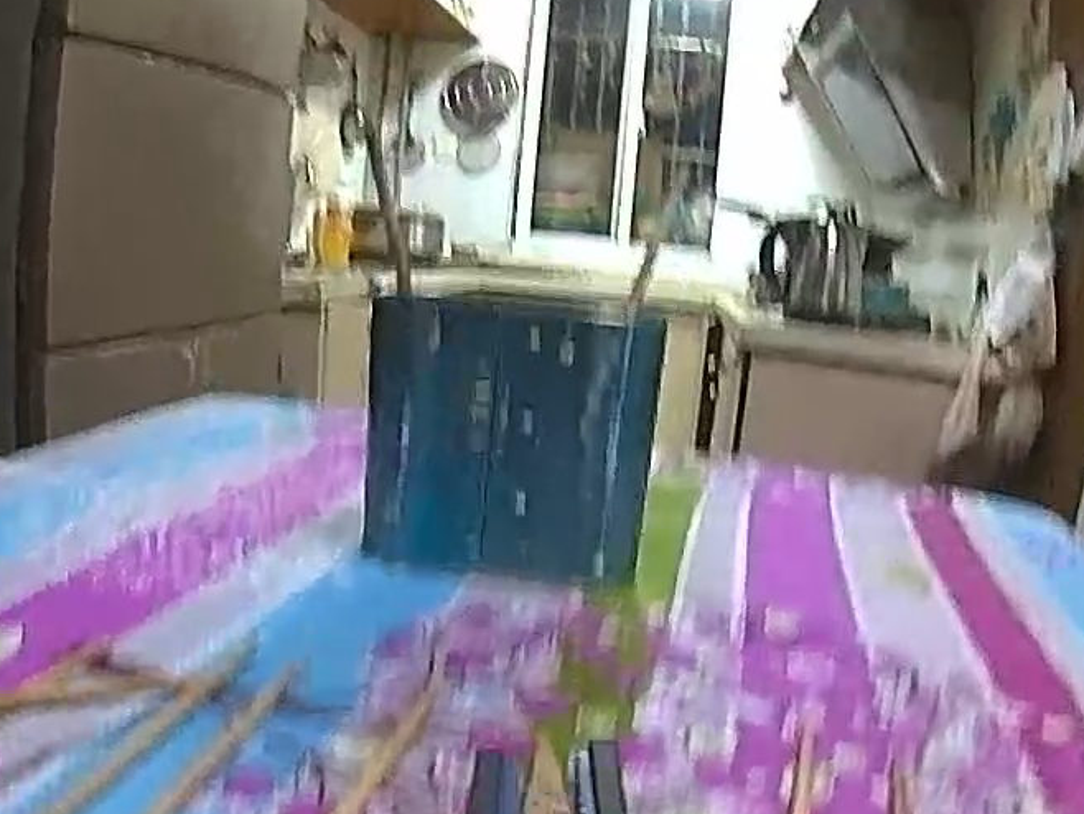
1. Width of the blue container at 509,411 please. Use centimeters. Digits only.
14.5
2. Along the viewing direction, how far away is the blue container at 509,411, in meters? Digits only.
0.492
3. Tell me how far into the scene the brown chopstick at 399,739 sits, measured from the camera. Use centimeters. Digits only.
35.0
